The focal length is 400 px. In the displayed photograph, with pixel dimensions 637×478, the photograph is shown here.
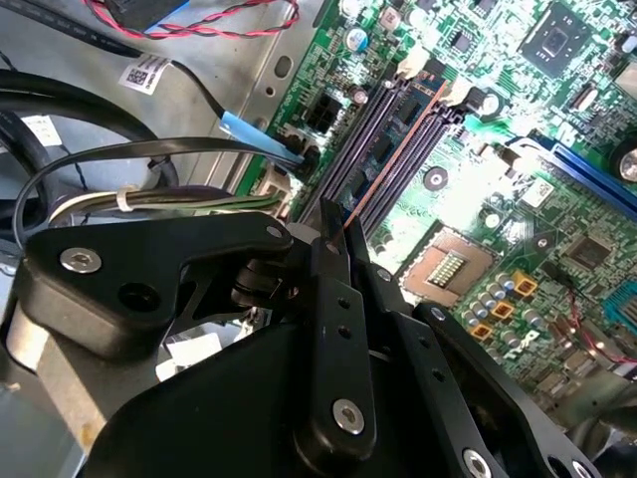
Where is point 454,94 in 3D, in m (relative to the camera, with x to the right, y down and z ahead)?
(0.053, -0.056, 0.152)

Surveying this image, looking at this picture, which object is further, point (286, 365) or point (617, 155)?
point (617, 155)

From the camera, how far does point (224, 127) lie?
0.15 metres

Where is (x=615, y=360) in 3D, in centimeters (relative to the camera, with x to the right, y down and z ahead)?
(16.7, 6.9, 21.8)

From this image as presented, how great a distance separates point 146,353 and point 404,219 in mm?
151

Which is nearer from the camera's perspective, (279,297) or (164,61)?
(279,297)

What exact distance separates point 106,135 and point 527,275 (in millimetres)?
227

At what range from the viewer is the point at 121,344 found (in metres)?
0.06

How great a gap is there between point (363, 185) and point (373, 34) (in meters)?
0.06

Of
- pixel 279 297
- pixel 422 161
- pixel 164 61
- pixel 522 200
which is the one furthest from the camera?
pixel 522 200

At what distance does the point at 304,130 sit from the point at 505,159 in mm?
94

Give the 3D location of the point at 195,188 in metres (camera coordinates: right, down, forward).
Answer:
(-0.040, -0.016, 0.130)

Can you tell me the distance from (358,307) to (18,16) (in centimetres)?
17.3

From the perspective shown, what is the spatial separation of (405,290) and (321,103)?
0.11m

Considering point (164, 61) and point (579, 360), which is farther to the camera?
point (579, 360)

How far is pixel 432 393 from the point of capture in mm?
74

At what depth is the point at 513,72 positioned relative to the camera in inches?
6.56

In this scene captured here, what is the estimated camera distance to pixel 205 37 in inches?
6.37

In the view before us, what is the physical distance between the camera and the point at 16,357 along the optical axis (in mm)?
69

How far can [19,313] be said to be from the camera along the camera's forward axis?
6.6 cm

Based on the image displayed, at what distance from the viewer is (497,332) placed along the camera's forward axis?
0.24 meters

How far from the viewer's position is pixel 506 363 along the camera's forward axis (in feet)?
0.84

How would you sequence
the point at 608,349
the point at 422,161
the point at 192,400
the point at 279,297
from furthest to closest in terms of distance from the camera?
the point at 608,349 → the point at 422,161 → the point at 279,297 → the point at 192,400
